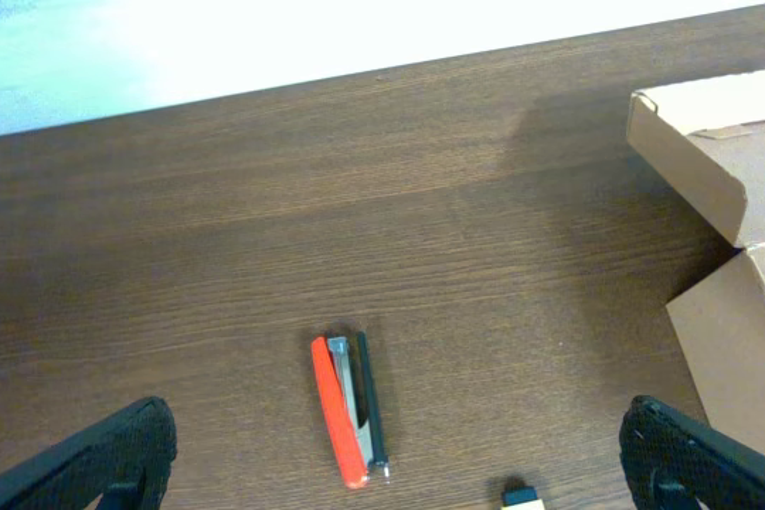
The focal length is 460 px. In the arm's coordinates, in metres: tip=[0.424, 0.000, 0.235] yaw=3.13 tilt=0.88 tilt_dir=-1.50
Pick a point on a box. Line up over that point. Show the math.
Box: pixel (745, 135)
Where the gripper would land: (433, 450)
Offset right in the picture ≈ 0.240 m
Offset up in the picture ≈ 0.218 m
Picture right, in the arm's axes = (cos(yaw), sin(yaw)) = (cos(3.13), sin(3.13)) = (-1.000, 0.012)
Picture up, in the arm's axes = (-sin(yaw), cos(yaw)) = (-0.012, -1.000)
Move = offset right * picture right + offset up * picture up = 0.240 * (-1.000, 0.012) + 0.218 * (-0.012, -1.000) = (-0.243, -0.215) m
Target = tip + move = (0.424, 0.000) + (-0.243, -0.215) = (0.181, -0.215) m
Length of the move = sqrt((-0.243)^2 + (-0.215)^2) = 0.324 m
Lined up already (within 0.02 m)? 0.324 >= 0.02, so no
